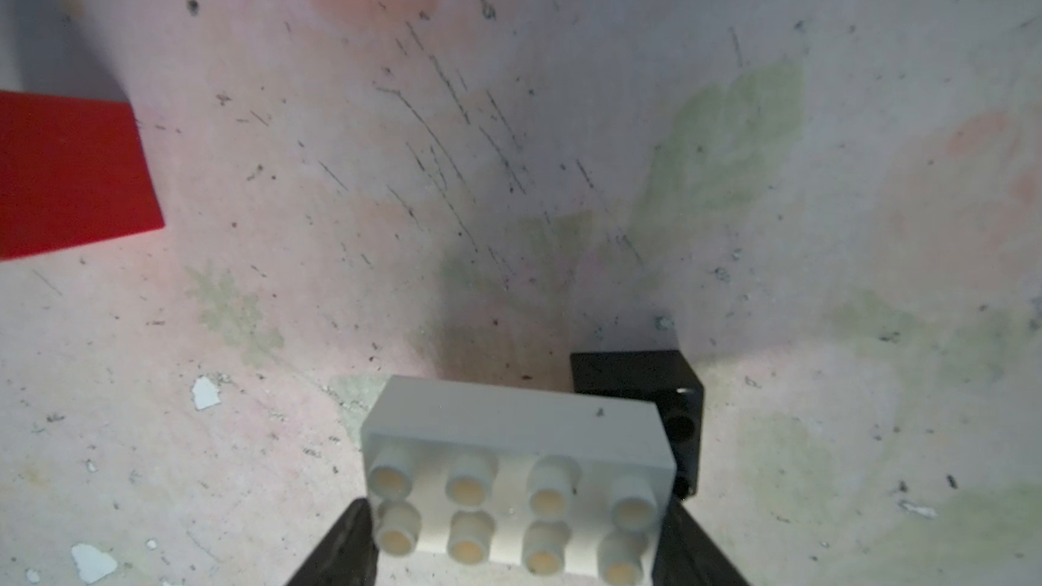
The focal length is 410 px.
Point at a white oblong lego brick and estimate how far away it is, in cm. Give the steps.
Position in the image: (398, 528)
Edge pixels: (390, 554), (405, 503)
Size in pixels = √((405 - 390)² + (554 - 503)²) = 53 px
Actual size ≈ 1.1 cm
Distance from the camera = focal length · actual size / size in pixels = 410 · 1.1 / 53 = 8.5 cm
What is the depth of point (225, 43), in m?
0.105
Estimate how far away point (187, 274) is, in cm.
12.4
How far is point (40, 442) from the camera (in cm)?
14.8
